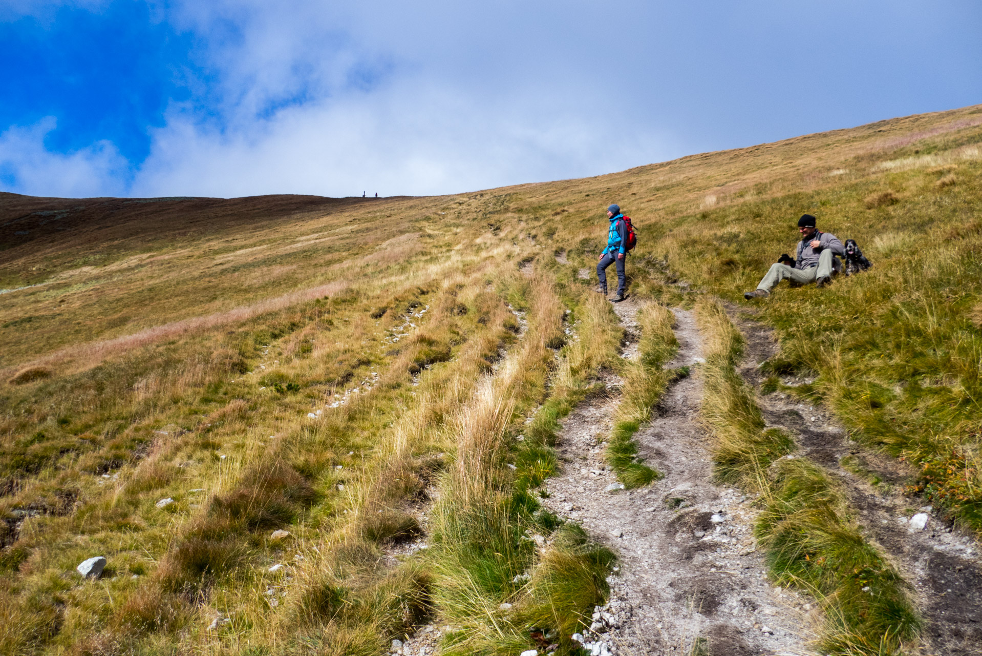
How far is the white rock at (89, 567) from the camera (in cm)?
517.6
